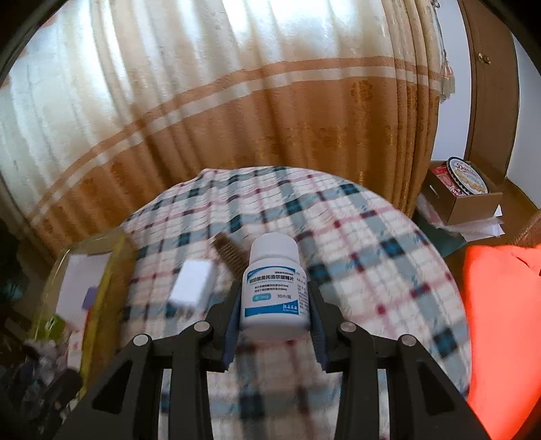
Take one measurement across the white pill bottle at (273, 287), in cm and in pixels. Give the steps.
Physical span ~ 3.2 cm
Endpoints: (242, 290), (307, 285)
Span in pixels = sqrt((307 - 242)**2 + (290 - 285)**2) = 65 px
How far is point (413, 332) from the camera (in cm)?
12.3
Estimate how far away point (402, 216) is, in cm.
20.8
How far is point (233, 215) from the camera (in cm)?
28.1
